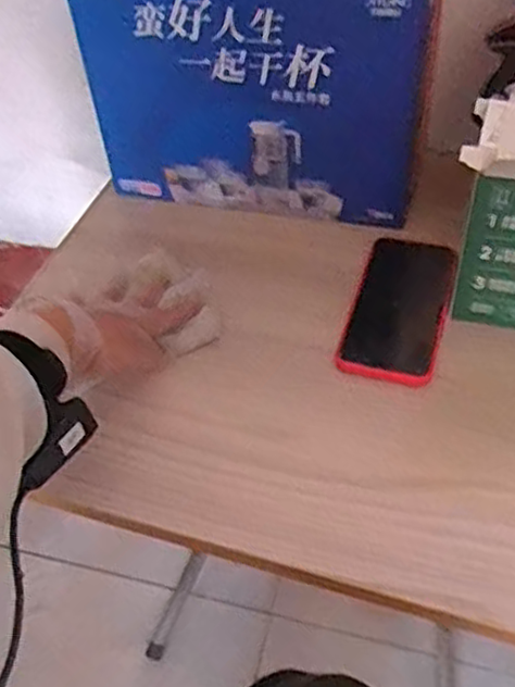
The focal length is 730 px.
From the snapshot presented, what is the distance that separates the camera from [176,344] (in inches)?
23.19

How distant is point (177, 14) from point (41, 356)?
304mm

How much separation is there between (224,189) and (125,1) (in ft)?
0.643

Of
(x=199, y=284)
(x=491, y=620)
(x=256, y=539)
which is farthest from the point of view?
(x=199, y=284)

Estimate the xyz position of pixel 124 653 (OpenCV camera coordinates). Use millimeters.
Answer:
(-158, 366, 875)

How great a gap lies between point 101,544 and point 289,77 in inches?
23.97

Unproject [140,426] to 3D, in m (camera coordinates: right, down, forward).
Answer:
(-0.089, 0.063, 0.556)

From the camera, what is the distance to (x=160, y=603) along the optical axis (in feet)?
2.952

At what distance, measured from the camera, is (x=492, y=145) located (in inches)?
19.62

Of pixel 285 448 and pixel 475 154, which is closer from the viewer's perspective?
pixel 475 154

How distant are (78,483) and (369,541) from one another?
204 millimetres

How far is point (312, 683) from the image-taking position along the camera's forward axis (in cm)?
47.3

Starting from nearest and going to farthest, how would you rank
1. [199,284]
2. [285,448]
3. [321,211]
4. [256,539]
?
[256,539] < [285,448] < [199,284] < [321,211]

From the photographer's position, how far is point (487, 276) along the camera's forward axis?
564mm

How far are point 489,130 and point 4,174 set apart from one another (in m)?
0.790

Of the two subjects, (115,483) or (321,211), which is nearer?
(115,483)

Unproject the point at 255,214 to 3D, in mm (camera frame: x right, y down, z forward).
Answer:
(-2, -128, 725)

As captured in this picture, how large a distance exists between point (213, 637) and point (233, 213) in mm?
511

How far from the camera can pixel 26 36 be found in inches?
36.57

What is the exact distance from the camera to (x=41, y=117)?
1.011 m

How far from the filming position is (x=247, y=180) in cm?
69.9

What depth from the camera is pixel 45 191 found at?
1108mm

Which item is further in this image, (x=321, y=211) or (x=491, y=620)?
(x=321, y=211)
